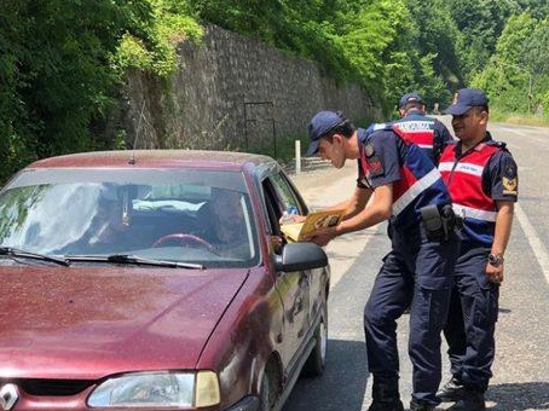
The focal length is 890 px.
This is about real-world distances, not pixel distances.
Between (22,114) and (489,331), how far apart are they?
7.20 m

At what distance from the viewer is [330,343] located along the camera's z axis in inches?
260

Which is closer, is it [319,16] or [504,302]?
[504,302]

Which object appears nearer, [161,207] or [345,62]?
[161,207]

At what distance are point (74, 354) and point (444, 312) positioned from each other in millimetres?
2111

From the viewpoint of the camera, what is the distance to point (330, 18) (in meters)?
40.2

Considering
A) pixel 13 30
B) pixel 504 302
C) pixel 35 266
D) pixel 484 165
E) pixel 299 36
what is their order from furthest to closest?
1. pixel 299 36
2. pixel 13 30
3. pixel 504 302
4. pixel 484 165
5. pixel 35 266

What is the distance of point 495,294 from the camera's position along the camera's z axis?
515 cm

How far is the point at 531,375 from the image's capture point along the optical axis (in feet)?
18.9

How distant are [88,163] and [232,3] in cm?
2228

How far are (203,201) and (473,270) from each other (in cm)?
166

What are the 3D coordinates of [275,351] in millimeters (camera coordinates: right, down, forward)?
(3, 654, 3970)

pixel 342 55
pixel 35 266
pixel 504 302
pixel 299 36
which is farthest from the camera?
pixel 342 55

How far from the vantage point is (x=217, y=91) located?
78.2 feet

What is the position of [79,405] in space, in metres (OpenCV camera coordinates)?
(-0.69, 0.71, 3.14)

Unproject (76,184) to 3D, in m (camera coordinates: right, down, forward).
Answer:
(-1.06, -0.11, 4.80)

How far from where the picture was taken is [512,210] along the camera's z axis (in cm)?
516

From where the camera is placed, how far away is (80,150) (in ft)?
39.6

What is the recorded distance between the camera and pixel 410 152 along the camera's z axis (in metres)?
4.56

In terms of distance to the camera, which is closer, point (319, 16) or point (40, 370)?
point (40, 370)

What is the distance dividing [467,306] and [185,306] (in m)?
2.13

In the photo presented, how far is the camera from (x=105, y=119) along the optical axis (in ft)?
47.9

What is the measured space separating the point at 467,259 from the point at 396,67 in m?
66.6
